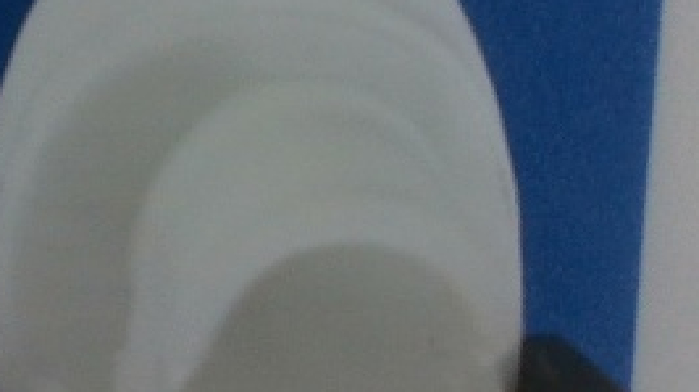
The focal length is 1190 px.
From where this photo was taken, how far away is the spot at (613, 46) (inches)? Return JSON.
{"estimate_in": 5.3}
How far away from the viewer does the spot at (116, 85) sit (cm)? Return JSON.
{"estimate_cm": 11.7}
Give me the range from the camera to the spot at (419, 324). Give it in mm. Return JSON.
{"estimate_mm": 117}
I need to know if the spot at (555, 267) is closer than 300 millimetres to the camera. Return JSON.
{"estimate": true}
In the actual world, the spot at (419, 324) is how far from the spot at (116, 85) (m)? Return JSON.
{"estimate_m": 0.038}
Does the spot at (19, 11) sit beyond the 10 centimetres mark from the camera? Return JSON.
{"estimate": true}
